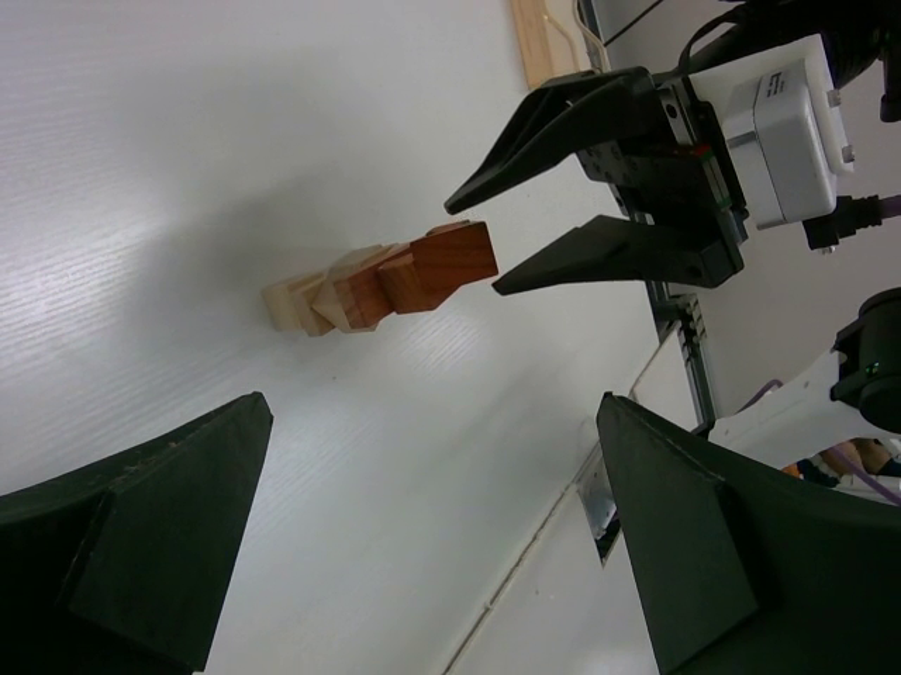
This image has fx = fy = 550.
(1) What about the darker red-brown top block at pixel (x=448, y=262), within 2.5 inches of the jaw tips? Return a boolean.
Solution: False
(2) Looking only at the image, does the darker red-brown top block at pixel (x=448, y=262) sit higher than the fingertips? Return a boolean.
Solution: True
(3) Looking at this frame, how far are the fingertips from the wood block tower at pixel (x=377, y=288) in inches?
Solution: 6.7 inches
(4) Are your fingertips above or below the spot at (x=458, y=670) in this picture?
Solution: Above
